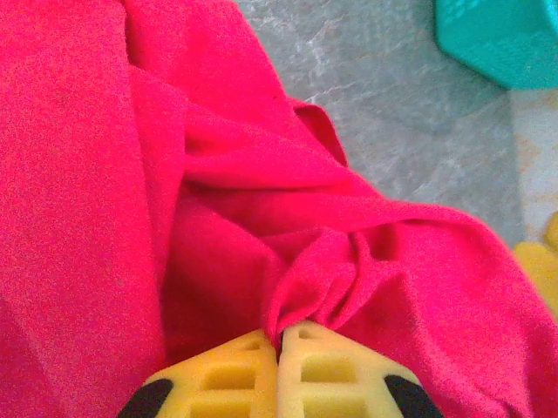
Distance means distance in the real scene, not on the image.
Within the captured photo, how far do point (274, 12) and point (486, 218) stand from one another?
1.091 feet

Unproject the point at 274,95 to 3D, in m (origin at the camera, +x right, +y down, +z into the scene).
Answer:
(0.000, -0.059, 0.176)

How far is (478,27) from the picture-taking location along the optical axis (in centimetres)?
31.8

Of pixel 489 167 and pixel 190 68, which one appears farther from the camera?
pixel 489 167

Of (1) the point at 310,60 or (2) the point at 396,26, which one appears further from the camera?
(2) the point at 396,26

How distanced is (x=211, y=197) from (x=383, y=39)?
10.27 inches

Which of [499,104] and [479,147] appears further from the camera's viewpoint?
[499,104]

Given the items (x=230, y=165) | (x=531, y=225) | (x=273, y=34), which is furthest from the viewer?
(x=531, y=225)

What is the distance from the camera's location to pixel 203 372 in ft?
0.211

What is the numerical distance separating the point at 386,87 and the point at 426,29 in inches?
4.12

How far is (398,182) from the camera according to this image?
311 mm

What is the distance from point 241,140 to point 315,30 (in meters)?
0.181

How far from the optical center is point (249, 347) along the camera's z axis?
0.249 feet

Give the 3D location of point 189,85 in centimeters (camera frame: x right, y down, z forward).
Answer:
(-3.7, -5.4, 14.8)

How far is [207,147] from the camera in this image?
0.128m

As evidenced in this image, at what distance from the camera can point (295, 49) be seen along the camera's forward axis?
9.88 inches

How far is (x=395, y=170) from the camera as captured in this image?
0.310 metres

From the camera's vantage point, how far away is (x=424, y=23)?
0.350m

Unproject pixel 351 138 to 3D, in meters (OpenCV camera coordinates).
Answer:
(0.063, -0.058, 0.280)

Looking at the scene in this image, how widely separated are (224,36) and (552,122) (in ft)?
1.815

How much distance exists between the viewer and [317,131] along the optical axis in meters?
0.219

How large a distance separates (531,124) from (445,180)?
0.934ft

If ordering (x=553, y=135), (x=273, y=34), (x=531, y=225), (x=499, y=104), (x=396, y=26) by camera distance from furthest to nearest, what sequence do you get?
(x=531, y=225), (x=553, y=135), (x=499, y=104), (x=396, y=26), (x=273, y=34)
